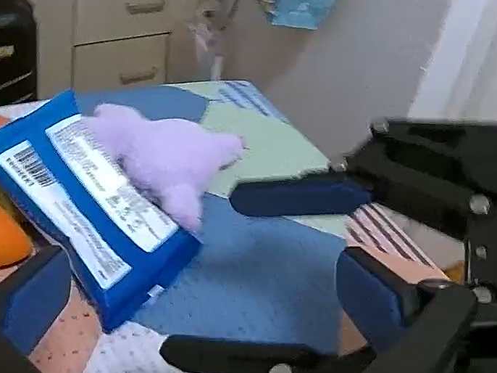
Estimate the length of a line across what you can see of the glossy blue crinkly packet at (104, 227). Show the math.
Actual size ≈ 12.5 cm
Edges: (17, 120), (158, 293)
Size in pixels = √((158 − 17)² + (293 − 120)²) = 223 px
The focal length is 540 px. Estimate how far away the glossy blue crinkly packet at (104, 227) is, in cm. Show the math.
Depth = focal length × actual size ÷ size in pixels = 540 × 12.5 ÷ 223 = 30.3 cm
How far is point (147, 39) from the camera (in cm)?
131.6
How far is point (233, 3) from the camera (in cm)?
126.4
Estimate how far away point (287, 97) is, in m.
1.128
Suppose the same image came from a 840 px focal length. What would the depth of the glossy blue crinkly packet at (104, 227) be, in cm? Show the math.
Depth = focal length × actual size ÷ size in pixels = 840 × 12.5 ÷ 223 = 47.1 cm
